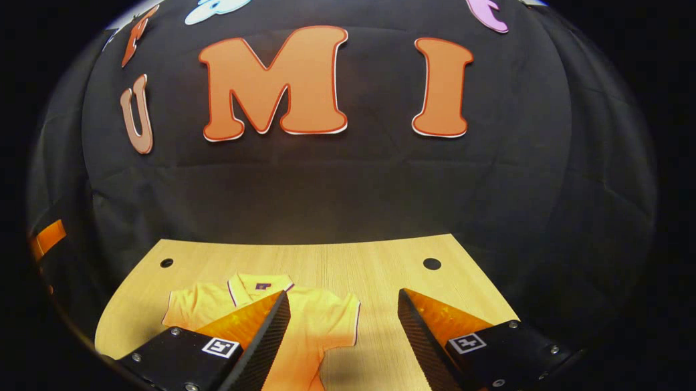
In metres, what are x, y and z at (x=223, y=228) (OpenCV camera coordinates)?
(-0.397, 0.120, 0.598)

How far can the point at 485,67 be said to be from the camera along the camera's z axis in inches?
14.73

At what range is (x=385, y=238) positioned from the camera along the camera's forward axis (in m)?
0.643

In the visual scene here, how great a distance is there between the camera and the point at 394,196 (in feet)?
1.855

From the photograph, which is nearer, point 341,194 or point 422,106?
point 422,106

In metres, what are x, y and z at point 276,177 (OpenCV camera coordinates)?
(-0.180, -0.052, 0.519)

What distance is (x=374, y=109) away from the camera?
0.439 m

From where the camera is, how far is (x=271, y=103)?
1.351ft

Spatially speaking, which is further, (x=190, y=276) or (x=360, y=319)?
(x=190, y=276)

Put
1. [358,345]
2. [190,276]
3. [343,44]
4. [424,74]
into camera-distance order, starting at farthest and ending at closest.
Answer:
[190,276], [424,74], [343,44], [358,345]

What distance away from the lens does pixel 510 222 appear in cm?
62.4

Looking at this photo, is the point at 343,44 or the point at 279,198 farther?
the point at 279,198

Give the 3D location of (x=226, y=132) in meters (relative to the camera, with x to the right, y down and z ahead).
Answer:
(-0.287, -0.173, 0.435)

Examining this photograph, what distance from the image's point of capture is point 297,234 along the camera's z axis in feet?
2.040

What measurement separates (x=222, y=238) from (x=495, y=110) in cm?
93.9

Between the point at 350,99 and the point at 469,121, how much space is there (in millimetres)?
305

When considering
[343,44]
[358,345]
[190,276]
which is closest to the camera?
[358,345]

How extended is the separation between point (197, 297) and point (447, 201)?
2.437ft

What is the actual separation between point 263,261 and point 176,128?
49.5cm

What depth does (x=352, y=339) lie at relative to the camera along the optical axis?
31.5cm

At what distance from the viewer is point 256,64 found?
358 mm

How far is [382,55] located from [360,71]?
6.9cm

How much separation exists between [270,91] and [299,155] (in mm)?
186
